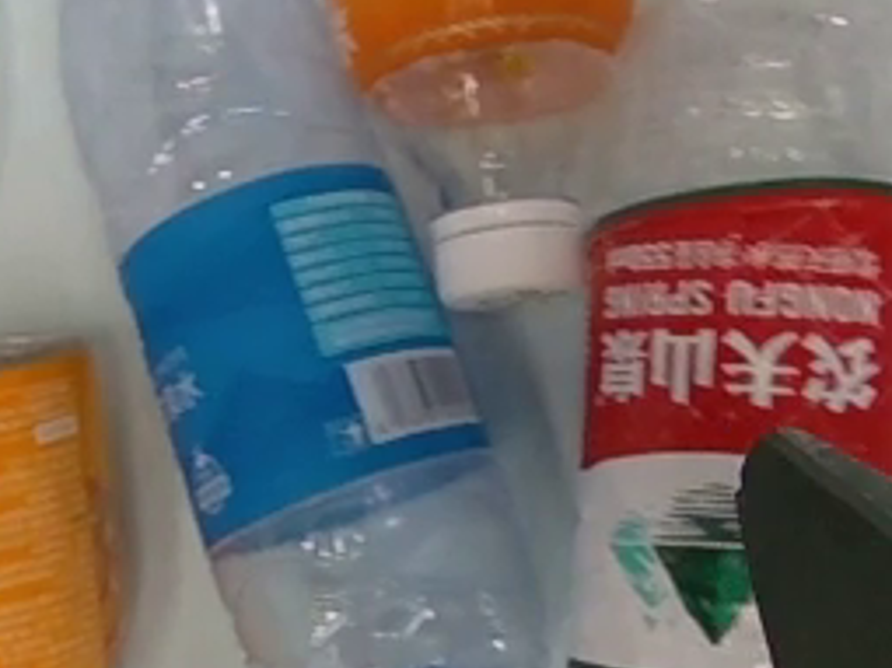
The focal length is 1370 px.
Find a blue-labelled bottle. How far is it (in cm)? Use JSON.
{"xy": [288, 347], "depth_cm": 26.0}
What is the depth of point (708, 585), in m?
0.223
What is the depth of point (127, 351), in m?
0.342
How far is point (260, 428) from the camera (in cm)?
25.8
